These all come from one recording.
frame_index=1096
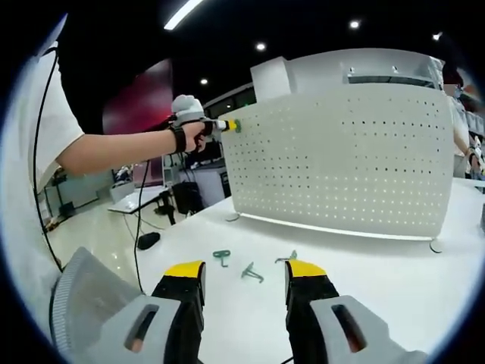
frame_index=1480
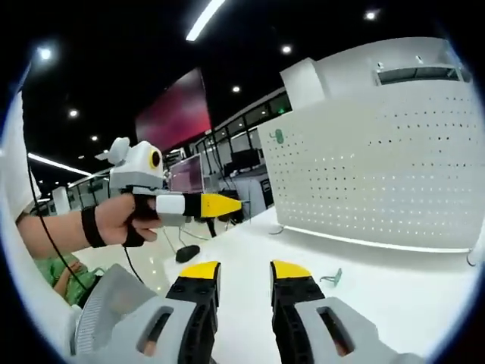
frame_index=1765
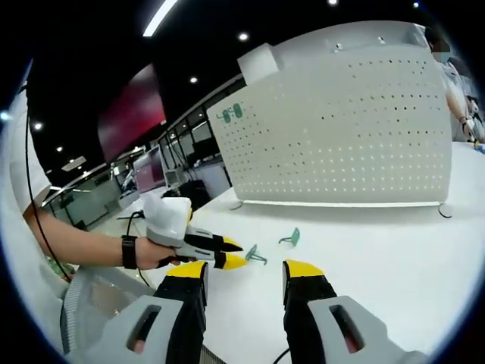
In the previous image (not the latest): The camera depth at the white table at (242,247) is 0.501 m.
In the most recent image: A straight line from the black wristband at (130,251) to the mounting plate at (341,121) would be 0.472 m long.
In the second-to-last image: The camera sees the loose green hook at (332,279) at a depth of 0.258 m.
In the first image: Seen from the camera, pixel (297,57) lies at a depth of 2.123 m.
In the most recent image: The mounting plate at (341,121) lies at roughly 0.281 m from the camera.
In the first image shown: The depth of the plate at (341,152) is 0.313 m.
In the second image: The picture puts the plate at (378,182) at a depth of 0.260 m.
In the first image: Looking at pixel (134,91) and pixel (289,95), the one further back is pixel (134,91).
